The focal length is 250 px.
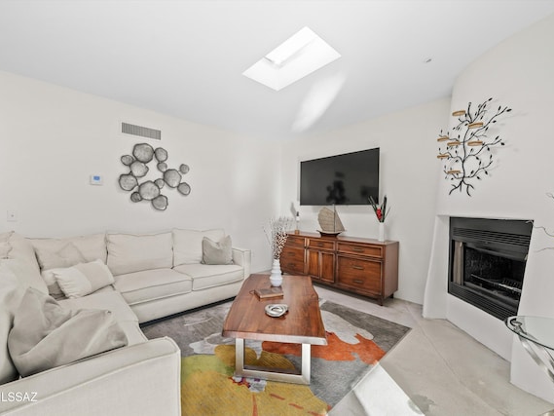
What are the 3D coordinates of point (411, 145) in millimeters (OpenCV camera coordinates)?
(1761, -825, 3367)

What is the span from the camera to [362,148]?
12.6 feet

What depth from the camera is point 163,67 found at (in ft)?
7.59

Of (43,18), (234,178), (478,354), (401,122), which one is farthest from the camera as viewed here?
(234,178)

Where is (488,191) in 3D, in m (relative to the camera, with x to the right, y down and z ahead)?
(1.86, -0.15, 2.29)

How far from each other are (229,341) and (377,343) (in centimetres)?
133

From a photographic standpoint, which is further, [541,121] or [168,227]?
[168,227]

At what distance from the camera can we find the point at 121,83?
2577 mm

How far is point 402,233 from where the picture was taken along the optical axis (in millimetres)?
3441

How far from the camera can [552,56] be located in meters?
1.84

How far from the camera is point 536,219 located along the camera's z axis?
1.86 metres

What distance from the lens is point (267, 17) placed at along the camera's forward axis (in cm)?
172

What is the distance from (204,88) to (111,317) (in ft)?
8.22

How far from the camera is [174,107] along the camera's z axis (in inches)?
126

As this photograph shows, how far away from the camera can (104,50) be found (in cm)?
204

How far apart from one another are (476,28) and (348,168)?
6.76 ft

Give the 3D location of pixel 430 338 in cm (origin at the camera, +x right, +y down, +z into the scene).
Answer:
(144, 123, 241)

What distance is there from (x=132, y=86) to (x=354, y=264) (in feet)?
11.3

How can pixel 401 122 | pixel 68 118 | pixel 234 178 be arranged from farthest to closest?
1. pixel 234 178
2. pixel 401 122
3. pixel 68 118

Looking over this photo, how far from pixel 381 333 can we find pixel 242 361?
56.9 inches

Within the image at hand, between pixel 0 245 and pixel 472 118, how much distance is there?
4206 millimetres

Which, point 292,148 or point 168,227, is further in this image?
point 292,148

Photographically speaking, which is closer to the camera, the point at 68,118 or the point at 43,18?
the point at 43,18
